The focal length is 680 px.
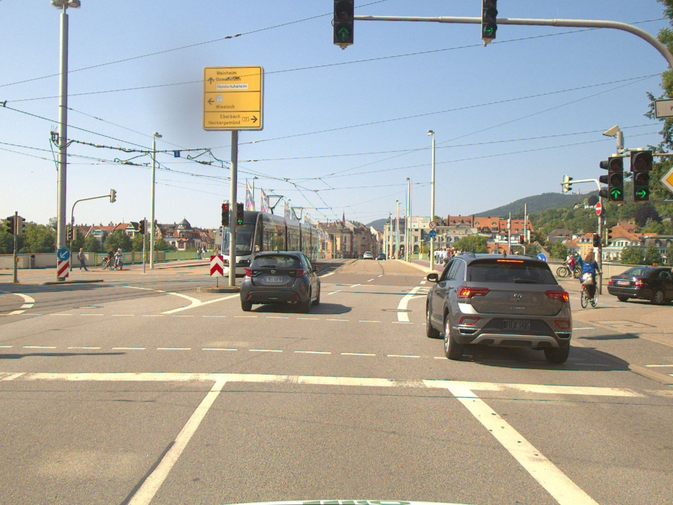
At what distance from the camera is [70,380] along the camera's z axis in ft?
25.9

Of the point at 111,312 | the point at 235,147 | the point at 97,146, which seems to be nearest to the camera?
the point at 111,312

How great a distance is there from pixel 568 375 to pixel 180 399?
5151mm

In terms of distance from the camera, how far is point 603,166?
1358 cm

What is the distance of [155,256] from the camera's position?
64976 millimetres

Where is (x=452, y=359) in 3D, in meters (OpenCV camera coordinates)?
(1.71, 1.51, 10.11)

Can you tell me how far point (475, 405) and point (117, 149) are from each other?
27137 millimetres

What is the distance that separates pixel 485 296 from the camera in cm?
949

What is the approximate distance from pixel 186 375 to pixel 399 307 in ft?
38.3

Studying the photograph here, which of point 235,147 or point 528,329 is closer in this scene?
point 528,329

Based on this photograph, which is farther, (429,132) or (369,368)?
(429,132)

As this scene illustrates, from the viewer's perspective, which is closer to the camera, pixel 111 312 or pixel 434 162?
pixel 111 312

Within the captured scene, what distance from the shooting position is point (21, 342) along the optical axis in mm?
11022

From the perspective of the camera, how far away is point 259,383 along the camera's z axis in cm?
780

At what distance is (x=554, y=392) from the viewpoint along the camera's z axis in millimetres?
7822

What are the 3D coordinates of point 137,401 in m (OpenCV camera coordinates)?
(-2.02, 1.44, 6.83)

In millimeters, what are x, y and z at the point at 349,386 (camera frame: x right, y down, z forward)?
(148, 1443, 7730)

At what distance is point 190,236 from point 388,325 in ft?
39.7

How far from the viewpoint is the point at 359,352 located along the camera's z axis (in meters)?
10.4

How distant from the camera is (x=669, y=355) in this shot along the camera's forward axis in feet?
36.4

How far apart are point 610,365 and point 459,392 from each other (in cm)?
373

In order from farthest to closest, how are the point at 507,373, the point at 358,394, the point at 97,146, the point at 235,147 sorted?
the point at 97,146
the point at 235,147
the point at 507,373
the point at 358,394

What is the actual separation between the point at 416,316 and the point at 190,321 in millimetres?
5765
